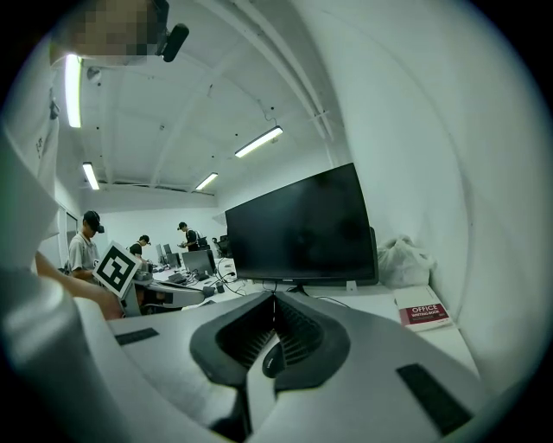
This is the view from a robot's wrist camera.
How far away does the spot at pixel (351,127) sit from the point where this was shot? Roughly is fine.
~149cm.
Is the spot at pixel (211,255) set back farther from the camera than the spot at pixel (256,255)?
Yes.
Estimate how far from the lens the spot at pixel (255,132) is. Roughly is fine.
~278cm.
